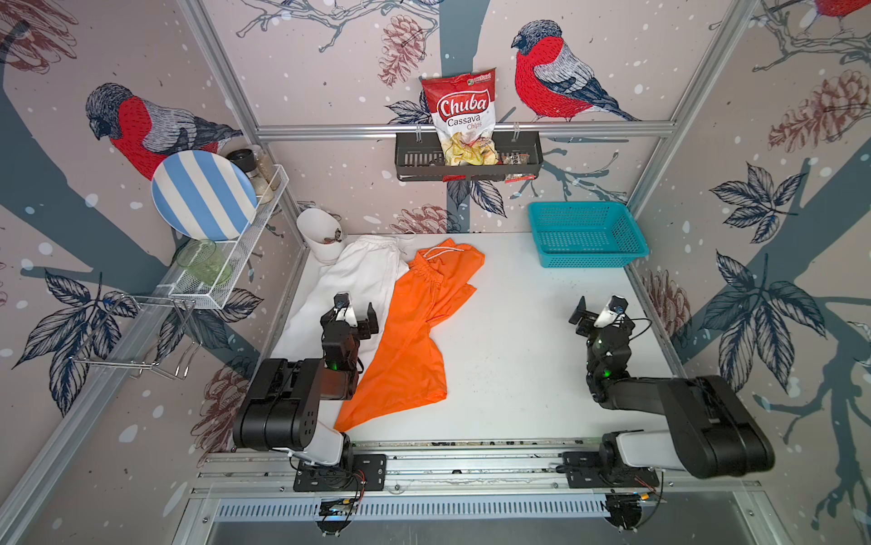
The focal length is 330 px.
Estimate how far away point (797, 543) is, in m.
0.666
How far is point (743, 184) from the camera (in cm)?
75.0
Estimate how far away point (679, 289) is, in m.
0.970
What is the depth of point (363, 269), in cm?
105.3
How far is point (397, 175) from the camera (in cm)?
92.4
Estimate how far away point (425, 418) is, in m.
0.850
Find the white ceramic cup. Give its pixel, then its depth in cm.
(323, 234), 116.5 cm
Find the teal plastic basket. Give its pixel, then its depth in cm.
(567, 235), 123.5 cm
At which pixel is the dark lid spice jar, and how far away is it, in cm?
(247, 159), 80.4 cm
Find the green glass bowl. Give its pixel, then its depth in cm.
(202, 258), 70.4 cm
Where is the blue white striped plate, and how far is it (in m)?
(203, 195), 0.735 m
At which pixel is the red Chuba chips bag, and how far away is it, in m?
(462, 106), 0.810 m
